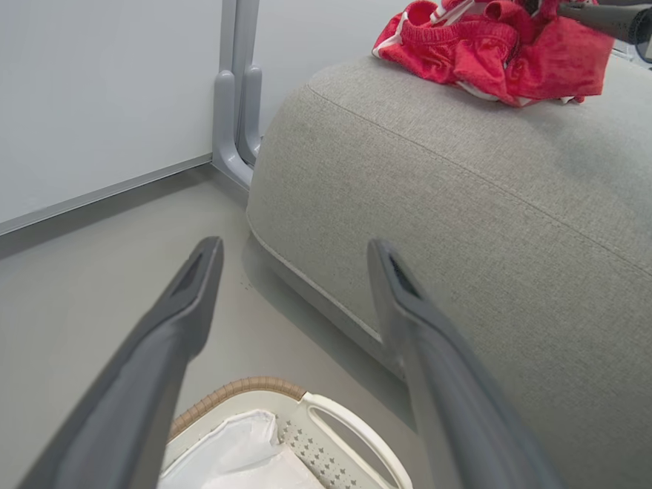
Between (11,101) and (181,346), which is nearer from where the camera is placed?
(181,346)

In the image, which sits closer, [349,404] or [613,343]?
[613,343]

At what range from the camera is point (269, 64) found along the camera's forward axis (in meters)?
0.710

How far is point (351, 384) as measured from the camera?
1.708ft

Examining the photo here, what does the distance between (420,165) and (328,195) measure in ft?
0.329

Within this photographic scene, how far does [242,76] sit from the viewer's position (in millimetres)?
667

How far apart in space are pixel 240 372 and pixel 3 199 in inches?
16.23

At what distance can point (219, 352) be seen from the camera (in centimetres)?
49.7

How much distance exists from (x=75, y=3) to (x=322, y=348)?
22.10 inches

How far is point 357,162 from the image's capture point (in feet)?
1.236

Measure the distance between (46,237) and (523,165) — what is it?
0.683 m

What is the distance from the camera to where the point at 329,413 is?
321 millimetres

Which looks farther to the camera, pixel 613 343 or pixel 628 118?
pixel 628 118

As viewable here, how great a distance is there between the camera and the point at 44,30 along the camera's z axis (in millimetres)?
388

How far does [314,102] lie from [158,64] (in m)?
0.292

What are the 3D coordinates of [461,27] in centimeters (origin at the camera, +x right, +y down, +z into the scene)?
(14.2, -22.8, 39.6)

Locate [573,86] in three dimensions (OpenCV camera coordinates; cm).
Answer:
(23.0, -14.7, 35.7)

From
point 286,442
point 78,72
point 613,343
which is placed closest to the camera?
point 613,343

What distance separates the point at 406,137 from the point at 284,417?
0.304m

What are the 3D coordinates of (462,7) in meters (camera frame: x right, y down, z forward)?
(0.142, -0.248, 0.394)

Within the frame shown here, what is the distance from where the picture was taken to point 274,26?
2.167 ft

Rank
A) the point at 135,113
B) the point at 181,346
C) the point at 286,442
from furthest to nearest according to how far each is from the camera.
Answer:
the point at 135,113 → the point at 286,442 → the point at 181,346

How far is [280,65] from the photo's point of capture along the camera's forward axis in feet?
2.390
